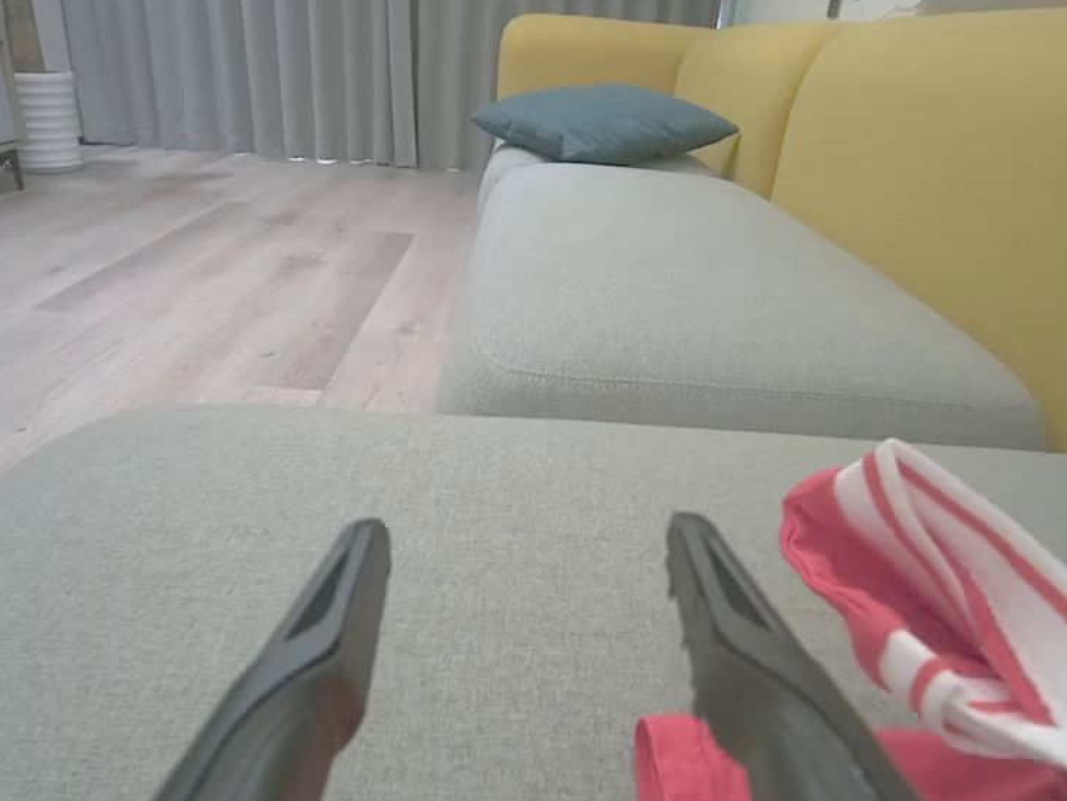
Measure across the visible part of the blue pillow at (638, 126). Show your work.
True size ≈ 65.3 cm
Edge pixels: (471, 116), (737, 132)
Size in pixels = √((737 - 471)² + (132 - 116)²) = 266 px
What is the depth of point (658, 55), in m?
2.489
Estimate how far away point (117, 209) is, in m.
2.357
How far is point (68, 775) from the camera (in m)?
0.214
